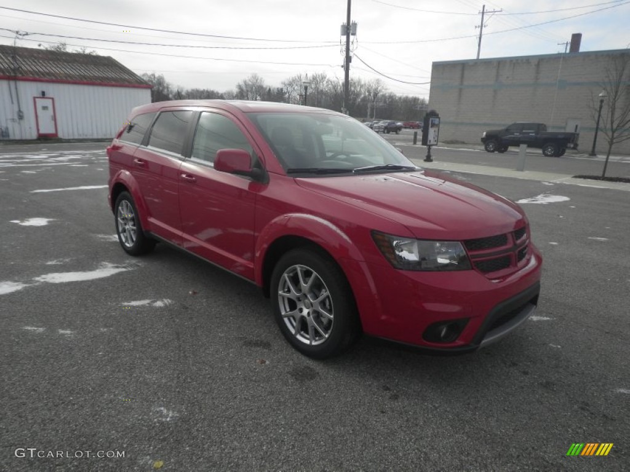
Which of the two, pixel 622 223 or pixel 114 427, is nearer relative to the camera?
pixel 114 427

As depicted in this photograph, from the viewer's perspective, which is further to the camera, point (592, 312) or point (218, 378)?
point (592, 312)

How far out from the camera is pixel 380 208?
2.68 m

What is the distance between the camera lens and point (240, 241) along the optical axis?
3.48 m

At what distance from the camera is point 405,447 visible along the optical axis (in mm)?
2262

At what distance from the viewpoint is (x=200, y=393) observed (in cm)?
266

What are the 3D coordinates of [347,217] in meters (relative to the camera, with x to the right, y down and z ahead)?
(0.20, -0.11, 2.69)

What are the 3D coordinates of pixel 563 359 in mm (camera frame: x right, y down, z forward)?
(1775, 880, 3158)

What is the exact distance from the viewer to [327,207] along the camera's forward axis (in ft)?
9.26

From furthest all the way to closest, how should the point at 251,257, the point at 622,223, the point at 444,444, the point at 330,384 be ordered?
1. the point at 622,223
2. the point at 251,257
3. the point at 330,384
4. the point at 444,444

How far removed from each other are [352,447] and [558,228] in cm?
637

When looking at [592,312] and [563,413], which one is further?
[592,312]

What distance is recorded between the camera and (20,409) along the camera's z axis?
246 centimetres

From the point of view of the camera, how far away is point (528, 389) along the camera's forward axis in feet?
9.13

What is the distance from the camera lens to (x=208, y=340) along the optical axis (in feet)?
10.8

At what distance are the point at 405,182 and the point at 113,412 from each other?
2.39 metres

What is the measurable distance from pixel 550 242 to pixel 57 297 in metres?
6.18

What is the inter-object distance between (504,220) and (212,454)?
218cm

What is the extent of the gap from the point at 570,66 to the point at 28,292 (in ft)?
117

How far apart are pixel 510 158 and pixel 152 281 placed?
22172mm

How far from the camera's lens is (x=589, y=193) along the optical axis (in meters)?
11.4

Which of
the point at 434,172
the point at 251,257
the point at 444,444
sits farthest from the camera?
the point at 434,172

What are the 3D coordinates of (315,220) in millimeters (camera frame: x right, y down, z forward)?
(2, -101, 2840)
